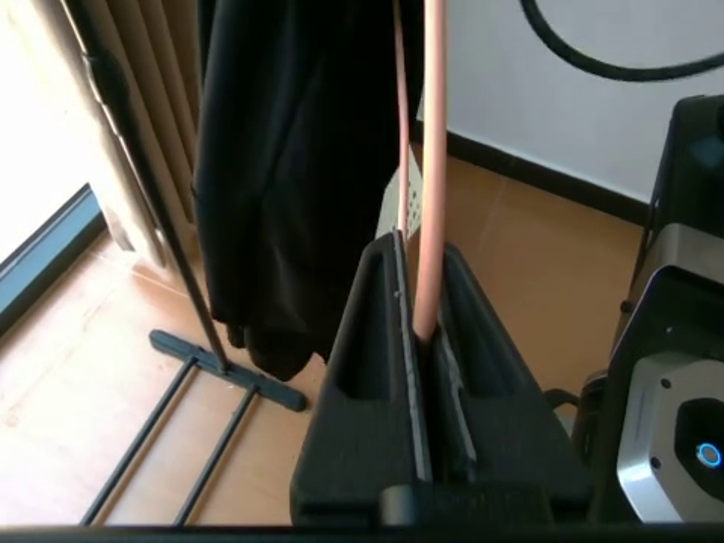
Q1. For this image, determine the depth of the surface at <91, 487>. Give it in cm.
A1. 103.4cm

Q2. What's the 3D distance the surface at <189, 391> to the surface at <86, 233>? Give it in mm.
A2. 544mm

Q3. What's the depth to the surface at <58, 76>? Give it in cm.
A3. 84.1cm

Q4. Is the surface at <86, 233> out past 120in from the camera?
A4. No

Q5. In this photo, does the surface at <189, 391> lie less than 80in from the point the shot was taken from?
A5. Yes

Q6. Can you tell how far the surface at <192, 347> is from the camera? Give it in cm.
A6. 119.9cm

